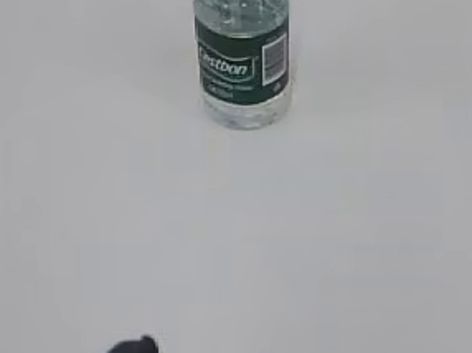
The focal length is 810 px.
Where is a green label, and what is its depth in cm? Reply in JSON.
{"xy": [245, 71], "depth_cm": 47.8}
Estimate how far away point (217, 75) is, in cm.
48.4
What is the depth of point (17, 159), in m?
0.497
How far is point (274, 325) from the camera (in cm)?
42.8
